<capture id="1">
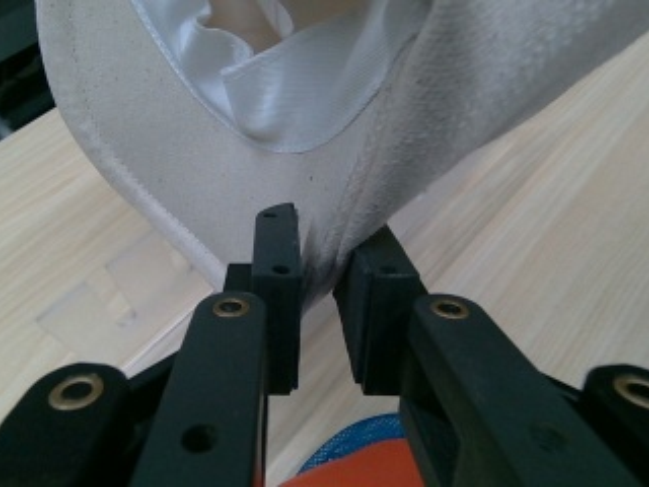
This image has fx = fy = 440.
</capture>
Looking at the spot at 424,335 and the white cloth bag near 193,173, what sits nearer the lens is the spot at 424,335.
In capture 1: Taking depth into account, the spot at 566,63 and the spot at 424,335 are 0.055 m apart.
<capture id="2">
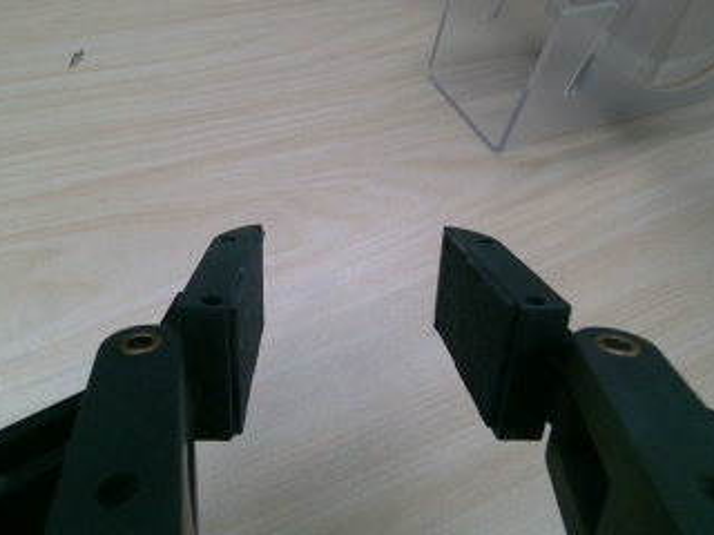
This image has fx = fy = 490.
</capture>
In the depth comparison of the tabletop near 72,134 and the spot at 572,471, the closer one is the spot at 572,471.
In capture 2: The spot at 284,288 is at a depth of 0.175 m.
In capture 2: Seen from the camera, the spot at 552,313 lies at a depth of 0.080 m.
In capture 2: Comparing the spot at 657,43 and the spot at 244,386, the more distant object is the spot at 657,43.
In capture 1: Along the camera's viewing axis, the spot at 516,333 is 0.226 m out.
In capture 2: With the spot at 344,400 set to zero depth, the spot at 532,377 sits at -0.071 m.
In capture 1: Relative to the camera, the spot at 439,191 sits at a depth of 0.287 m.
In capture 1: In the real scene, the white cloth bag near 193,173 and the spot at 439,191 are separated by 0.166 m, point to point.
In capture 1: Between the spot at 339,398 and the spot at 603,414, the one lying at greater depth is the spot at 339,398.
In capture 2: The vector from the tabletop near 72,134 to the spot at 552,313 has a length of 0.212 m.
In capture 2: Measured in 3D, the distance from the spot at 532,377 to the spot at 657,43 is 0.201 m.
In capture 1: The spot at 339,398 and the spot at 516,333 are 0.093 m apart.
